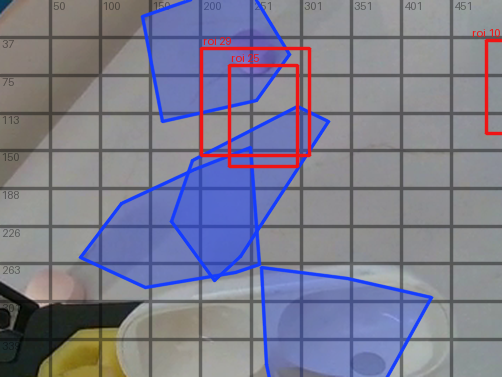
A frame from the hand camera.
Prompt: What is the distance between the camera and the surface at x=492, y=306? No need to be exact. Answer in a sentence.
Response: The z-distance from the camera to the surface at x=492, y=306 is 0.39 m.

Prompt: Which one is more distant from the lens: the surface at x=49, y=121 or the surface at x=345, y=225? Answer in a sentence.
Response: In terms of distance to the camera, between the surface at x=49, y=121 and the surface at x=345, y=225 the larger belongs to the surface at x=49, y=121.

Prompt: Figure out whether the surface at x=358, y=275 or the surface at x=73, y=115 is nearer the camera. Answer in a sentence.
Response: Between the surface at x=73, y=115 and the surface at x=358, y=275, the one that comes first in depth is the surface at x=358, y=275.

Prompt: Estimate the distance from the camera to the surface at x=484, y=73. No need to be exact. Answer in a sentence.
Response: In this image, the depth of the surface at x=484, y=73 is roughly 0.50 m.

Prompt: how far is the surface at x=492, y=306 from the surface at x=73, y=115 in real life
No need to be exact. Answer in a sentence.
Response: The 3D distance between the surface at x=73, y=115 and the surface at x=492, y=306 comes to 0.53 m.

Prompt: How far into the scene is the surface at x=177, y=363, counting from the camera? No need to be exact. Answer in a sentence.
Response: From the viewpoint of this photo, the surface at x=177, y=363 is 0.10 m away.

